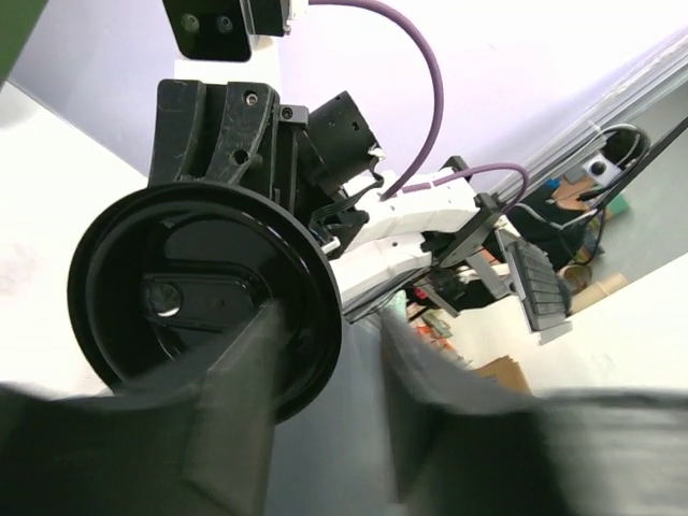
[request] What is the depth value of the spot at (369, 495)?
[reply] Approx. 26.6 in
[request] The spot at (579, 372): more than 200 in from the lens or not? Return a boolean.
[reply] False
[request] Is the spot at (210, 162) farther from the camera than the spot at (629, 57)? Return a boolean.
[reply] False
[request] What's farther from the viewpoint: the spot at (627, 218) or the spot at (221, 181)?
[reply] The spot at (627, 218)
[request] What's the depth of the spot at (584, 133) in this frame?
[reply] Approx. 27.7 in
